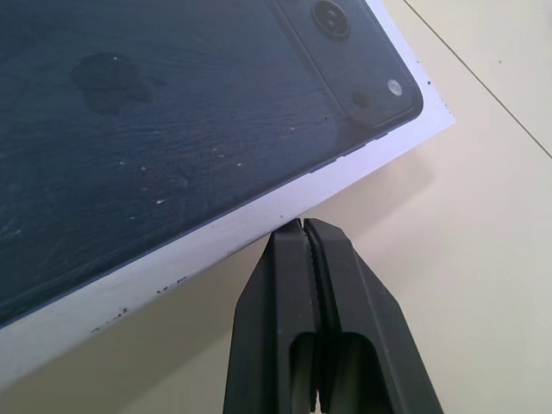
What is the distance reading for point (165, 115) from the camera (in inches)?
3.34

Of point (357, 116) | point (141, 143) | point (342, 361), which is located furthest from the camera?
point (357, 116)

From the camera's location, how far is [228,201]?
8.4cm

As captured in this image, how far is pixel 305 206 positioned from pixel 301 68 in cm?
4.6

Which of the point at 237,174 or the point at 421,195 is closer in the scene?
the point at 237,174

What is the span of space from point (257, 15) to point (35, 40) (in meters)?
0.062

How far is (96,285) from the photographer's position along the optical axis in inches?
2.71

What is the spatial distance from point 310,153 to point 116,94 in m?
0.053

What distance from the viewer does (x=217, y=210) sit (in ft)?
0.271

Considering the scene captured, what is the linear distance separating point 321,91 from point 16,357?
0.336 feet

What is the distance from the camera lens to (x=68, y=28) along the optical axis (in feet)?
0.269

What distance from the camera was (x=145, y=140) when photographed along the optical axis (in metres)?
0.081

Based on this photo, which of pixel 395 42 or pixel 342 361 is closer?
pixel 342 361

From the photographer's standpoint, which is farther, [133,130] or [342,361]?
[133,130]

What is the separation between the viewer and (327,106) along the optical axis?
0.108 metres

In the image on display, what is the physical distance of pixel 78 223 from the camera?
0.071 m

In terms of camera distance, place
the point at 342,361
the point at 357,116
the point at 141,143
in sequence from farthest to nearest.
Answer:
the point at 357,116
the point at 141,143
the point at 342,361

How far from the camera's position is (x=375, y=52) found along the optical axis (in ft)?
0.417

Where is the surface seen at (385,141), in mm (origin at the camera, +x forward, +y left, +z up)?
(115, -38, 22)

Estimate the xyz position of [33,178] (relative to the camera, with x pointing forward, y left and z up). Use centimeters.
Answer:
(7.0, 4.9, 0.6)

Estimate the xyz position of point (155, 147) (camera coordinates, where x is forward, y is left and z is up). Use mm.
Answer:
(81, 28, 14)

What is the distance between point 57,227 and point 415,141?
11.3 centimetres

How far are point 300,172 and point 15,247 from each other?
68mm
